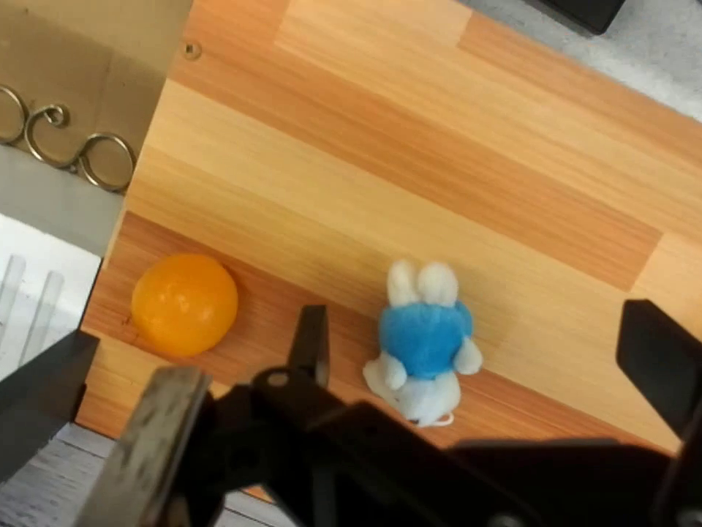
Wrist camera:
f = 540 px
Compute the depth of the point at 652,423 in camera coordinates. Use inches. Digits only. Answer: 10.0
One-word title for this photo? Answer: Reaching
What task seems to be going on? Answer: The gripper seems to be reaching over a wooden surface to pick up a small object.
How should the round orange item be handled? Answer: Grip it gently around its sides so it doesn't roll away or get squashed.
